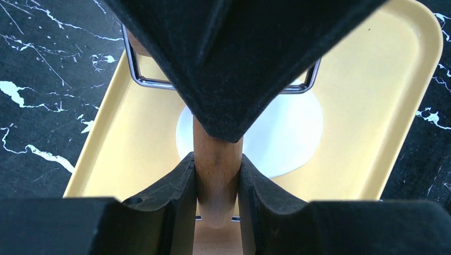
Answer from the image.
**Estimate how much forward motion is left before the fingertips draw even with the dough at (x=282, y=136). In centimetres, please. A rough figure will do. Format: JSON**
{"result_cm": 3}

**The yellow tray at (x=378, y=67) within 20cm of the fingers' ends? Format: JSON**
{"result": true}

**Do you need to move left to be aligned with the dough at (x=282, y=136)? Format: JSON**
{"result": false}

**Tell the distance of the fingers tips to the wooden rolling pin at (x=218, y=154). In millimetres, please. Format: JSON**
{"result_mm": 40}

